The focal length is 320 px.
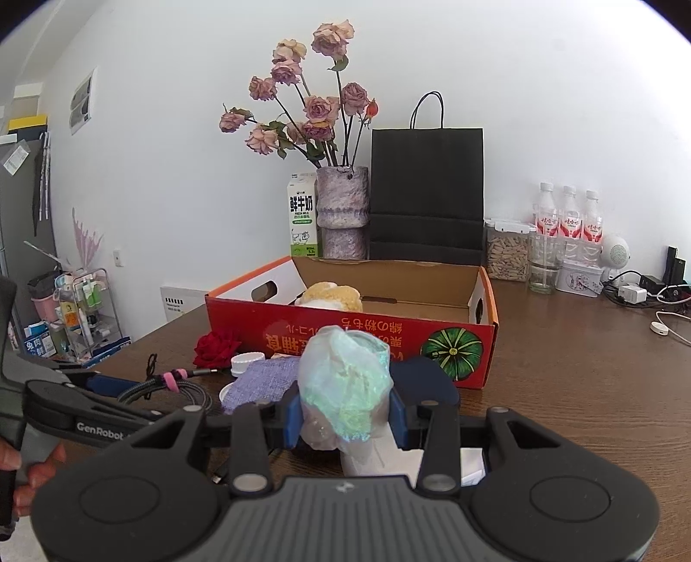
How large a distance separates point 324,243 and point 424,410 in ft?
2.530

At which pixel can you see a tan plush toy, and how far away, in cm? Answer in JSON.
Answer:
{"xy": [330, 296], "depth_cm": 39.2}

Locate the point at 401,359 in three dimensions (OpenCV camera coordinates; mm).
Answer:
(53, 46, 307)

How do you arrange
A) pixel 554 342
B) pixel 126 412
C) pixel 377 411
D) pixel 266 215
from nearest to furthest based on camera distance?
1. pixel 377 411
2. pixel 126 412
3. pixel 554 342
4. pixel 266 215

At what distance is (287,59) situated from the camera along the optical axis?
0.501m

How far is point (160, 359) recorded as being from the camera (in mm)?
367

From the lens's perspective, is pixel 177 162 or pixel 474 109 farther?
pixel 177 162

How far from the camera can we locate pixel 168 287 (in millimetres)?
1231

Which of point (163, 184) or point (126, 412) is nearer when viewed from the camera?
point (126, 412)

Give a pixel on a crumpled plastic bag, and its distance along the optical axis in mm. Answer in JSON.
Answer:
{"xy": [345, 380], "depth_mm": 117}

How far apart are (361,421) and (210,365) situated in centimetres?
26.4

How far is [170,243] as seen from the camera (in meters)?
1.140

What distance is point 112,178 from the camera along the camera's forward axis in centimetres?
117.1

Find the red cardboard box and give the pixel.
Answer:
[345,319]

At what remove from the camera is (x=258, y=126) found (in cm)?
60.8

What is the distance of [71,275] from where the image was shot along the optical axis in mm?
1341

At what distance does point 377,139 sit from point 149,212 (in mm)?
1030

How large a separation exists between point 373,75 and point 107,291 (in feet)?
5.481

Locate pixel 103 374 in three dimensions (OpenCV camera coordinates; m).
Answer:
(-0.319, 0.081, 0.328)

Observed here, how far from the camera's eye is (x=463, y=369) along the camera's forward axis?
0.289m
